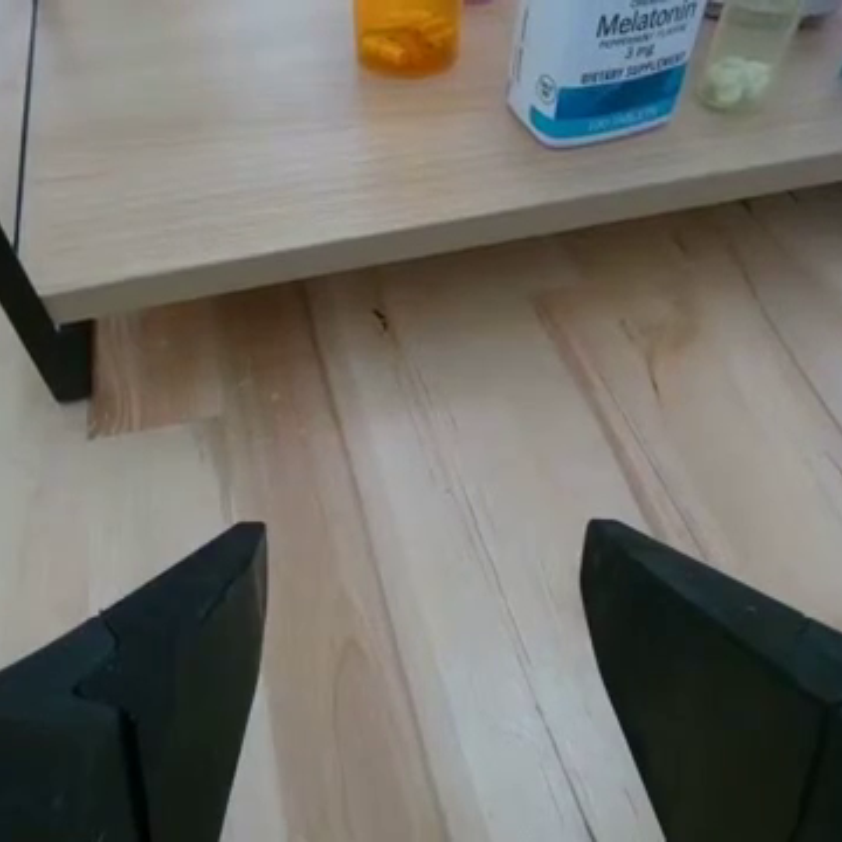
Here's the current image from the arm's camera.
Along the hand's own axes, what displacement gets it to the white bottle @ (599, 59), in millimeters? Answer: Right 56 mm, up 77 mm, forward 146 mm
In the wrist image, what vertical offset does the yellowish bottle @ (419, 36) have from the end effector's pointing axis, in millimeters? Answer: Up 89 mm
